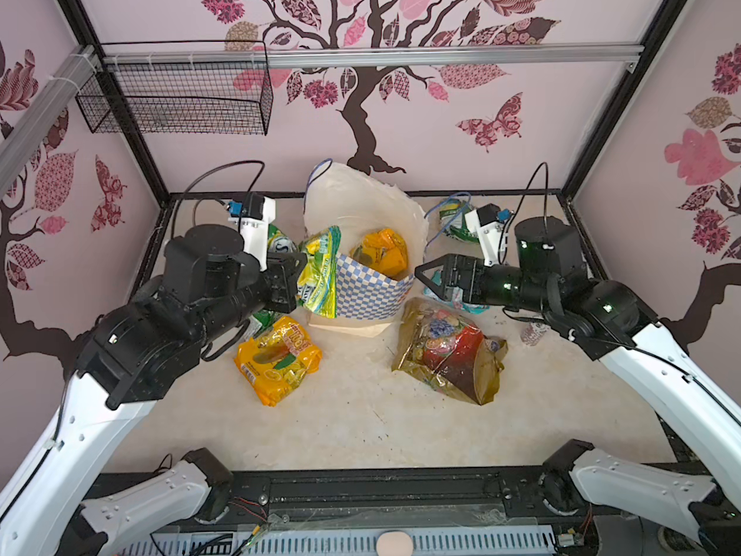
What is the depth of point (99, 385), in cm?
37.7
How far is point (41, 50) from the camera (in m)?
0.756
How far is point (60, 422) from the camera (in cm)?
37.5
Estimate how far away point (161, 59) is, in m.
0.920
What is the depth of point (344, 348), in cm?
94.6
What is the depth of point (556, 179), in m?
1.270
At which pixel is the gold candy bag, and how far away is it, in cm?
(437, 344), 87.7 cm
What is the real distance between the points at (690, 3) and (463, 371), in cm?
84.4
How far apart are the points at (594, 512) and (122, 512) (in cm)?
74.0
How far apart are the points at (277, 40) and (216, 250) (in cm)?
68.9
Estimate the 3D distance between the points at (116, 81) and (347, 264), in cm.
68.7
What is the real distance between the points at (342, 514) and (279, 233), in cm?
50.6
